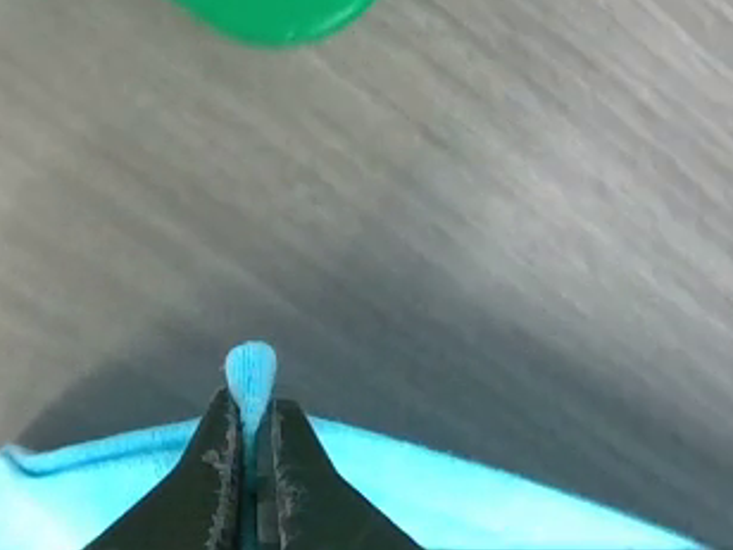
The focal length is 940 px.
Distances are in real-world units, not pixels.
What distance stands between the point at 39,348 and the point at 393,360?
8.4 centimetres

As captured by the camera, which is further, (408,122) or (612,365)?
(612,365)

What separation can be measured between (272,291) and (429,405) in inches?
1.92

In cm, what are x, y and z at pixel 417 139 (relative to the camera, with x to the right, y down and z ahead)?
(1.1, -3.0, 21.3)

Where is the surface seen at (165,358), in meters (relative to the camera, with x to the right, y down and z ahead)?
(-0.048, 0.020, 0.217)

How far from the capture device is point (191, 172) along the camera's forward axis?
207 mm

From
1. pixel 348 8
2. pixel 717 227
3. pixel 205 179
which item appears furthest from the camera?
pixel 717 227

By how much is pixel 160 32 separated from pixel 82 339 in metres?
0.072

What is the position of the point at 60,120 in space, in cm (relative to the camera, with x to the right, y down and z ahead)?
(-6.7, -3.4, 19.9)

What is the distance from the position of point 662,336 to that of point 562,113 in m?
0.062

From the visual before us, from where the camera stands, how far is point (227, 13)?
0.471ft

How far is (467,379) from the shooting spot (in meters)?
0.231

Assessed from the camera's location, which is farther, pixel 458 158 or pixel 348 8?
pixel 458 158

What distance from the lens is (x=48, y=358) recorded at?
0.213m

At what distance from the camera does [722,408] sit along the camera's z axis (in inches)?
9.61

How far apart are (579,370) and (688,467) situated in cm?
4.2

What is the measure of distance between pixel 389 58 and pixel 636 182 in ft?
0.215

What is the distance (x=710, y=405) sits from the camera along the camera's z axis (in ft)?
0.798

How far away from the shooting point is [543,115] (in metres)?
0.216

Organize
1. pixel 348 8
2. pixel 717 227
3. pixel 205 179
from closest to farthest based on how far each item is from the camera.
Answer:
pixel 348 8
pixel 205 179
pixel 717 227

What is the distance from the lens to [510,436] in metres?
0.237

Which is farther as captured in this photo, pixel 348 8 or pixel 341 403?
pixel 341 403

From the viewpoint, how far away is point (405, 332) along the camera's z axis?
225 millimetres
